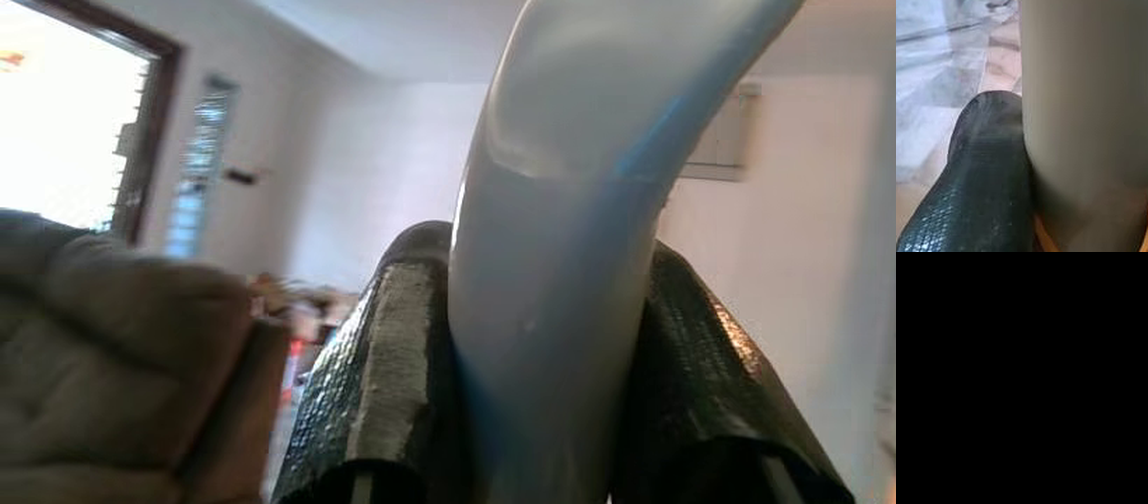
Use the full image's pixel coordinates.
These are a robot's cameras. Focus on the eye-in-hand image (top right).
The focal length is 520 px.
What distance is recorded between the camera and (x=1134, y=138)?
6.7 centimetres

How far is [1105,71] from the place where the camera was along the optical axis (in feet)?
0.201

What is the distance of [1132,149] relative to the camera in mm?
67

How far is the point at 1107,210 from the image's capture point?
0.238 feet

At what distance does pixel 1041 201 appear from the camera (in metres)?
0.075

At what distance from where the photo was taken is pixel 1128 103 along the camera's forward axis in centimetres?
6.3

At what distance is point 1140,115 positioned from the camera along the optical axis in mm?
65

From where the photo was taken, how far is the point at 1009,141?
0.245ft

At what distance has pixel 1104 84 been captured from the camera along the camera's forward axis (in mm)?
62
